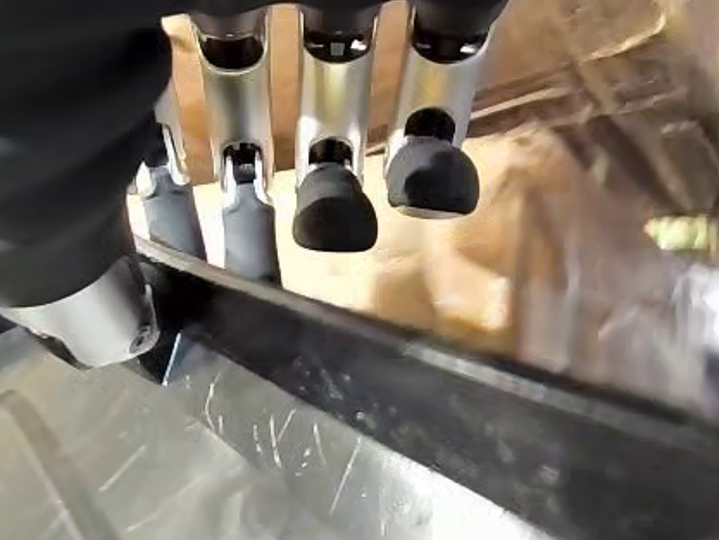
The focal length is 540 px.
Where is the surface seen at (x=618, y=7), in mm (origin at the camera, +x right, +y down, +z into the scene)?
(88, -90, 195)

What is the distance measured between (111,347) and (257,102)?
7.1 centimetres

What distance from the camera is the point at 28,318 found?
0.298ft

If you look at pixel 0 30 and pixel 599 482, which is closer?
pixel 0 30

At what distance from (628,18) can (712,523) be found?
177 mm

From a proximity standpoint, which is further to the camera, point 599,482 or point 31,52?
point 599,482

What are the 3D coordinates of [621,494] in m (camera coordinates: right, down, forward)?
(0.036, 0.031, 0.083)

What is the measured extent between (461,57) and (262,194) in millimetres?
59

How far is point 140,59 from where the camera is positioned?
0.200 feet

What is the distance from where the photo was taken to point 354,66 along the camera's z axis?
0.416ft

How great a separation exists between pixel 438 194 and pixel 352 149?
25 mm

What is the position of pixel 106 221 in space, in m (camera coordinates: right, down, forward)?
(-0.038, -0.007, 0.078)

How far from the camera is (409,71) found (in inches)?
5.18

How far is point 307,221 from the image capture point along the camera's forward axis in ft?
0.408

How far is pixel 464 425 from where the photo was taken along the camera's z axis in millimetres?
92

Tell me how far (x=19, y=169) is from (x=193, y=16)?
7.4cm

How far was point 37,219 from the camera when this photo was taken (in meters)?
0.066

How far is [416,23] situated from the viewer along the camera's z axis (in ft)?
0.373

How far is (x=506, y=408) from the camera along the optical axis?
0.288 feet
